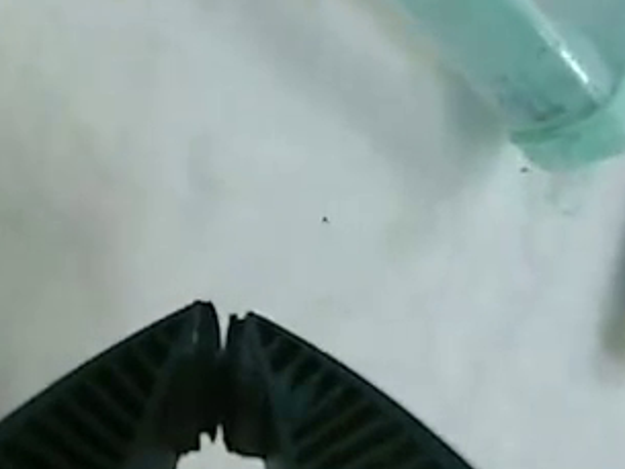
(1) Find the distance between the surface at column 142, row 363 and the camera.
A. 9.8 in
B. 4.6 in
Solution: B
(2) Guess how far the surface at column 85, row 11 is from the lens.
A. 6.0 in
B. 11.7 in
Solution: A
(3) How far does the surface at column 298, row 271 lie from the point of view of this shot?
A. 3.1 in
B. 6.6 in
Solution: B
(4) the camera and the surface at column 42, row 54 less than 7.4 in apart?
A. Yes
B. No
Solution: A
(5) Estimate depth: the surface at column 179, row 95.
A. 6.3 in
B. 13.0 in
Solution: A
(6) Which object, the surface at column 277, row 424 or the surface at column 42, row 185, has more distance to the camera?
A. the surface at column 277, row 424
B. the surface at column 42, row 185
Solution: B
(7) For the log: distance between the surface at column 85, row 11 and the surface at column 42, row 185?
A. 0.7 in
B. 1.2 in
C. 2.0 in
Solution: B
